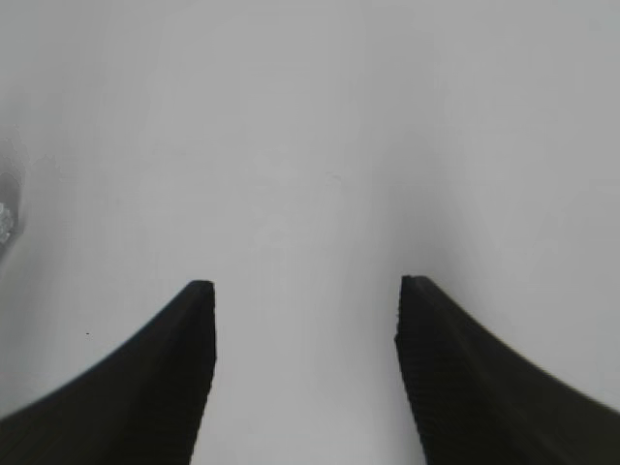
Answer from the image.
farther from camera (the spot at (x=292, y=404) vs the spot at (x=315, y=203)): The spot at (x=315, y=203)
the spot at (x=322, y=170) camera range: 466 mm
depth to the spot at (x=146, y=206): 478 mm
